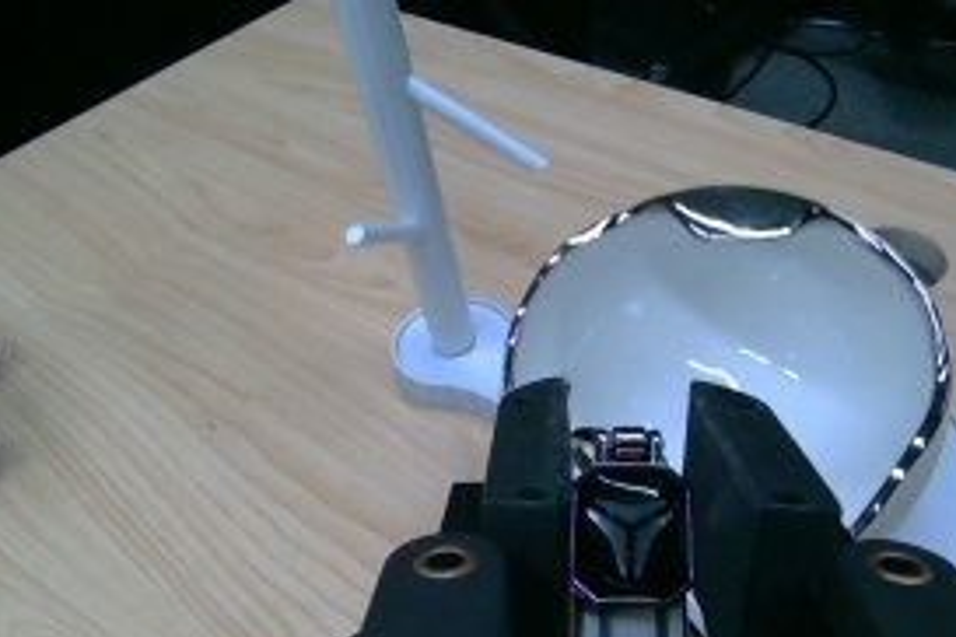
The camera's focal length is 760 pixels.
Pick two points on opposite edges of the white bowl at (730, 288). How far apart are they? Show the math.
Real size ~ 12.4 cm
Edges: (552, 259), (944, 410)
Size in the image = sqrt((944 - 552)**2 + (410 - 259)**2) = 420 px
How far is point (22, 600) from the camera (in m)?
0.306
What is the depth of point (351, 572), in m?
0.299
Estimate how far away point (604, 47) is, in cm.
175.2
